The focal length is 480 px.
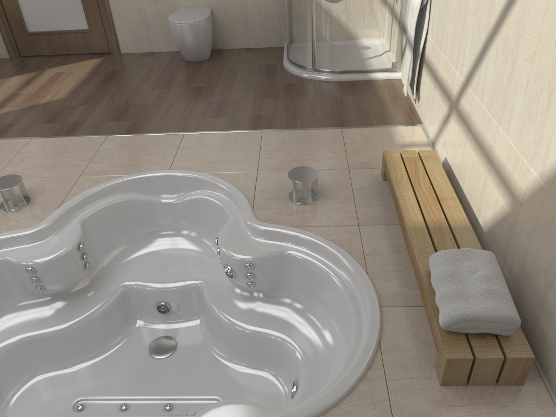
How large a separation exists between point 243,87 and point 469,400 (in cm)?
280

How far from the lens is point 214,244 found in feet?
8.85

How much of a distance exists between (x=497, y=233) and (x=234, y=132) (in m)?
1.72

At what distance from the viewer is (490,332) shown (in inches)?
58.4

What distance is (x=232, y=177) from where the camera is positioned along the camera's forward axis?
8.56ft

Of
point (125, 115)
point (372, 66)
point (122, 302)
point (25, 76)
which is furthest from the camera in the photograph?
point (25, 76)

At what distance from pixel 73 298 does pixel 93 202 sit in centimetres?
51

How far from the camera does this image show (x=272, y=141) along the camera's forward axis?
2925 millimetres

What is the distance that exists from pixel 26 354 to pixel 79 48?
10.4ft

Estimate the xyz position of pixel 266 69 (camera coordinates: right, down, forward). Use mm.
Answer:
(-91, -1138, 3951)

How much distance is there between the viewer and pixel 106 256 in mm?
2641

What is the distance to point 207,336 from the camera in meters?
2.53

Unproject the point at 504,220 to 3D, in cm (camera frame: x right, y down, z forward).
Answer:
(86, 4, 183)

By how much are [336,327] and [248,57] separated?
2.84 metres

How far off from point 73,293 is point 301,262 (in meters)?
1.20

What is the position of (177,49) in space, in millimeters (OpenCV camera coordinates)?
(-935, -1474, 4468)

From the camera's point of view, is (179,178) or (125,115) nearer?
(179,178)

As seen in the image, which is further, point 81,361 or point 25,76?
point 25,76

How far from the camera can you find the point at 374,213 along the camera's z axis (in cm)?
228

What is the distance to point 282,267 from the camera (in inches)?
87.1

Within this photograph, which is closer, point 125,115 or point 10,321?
point 10,321

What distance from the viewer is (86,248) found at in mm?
2407

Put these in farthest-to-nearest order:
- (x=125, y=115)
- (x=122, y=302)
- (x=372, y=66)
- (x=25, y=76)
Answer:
(x=25, y=76), (x=372, y=66), (x=125, y=115), (x=122, y=302)
